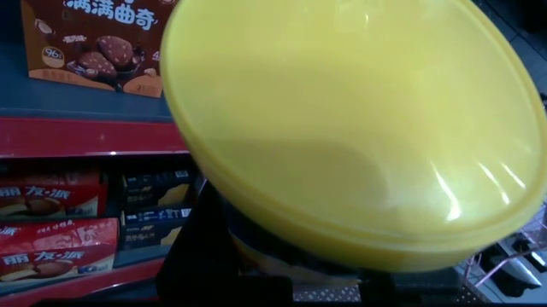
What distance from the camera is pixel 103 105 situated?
32.4 cm

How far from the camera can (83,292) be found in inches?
21.74

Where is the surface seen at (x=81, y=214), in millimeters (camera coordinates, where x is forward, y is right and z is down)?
(600, -400, 126)

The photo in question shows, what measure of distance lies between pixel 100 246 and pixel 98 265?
0.213 ft

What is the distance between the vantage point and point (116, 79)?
1.095ft

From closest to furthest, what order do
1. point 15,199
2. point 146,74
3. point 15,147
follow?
point 15,147, point 146,74, point 15,199

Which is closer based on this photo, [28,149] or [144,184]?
[28,149]

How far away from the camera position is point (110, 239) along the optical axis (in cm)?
50.7

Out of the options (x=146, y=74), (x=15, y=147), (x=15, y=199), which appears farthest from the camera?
(x=15, y=199)

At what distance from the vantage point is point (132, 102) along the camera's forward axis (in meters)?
0.346

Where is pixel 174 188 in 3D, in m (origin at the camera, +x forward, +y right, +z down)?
(0.676, -0.229, 0.079)

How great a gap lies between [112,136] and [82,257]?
0.313 metres

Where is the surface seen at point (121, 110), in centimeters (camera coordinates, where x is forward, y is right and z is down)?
(33.1, -17.4, -5.2)

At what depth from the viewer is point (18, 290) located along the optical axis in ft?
1.610

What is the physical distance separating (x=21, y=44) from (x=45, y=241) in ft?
1.008

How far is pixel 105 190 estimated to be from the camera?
0.585 metres

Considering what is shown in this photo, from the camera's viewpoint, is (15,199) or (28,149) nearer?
(28,149)

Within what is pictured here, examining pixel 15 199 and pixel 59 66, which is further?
pixel 15 199

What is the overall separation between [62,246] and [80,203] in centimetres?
13.3

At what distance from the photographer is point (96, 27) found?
0.287 metres

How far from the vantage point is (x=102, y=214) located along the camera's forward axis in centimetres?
62.9

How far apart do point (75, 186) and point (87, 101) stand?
311 millimetres

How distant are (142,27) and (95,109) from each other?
0.339ft
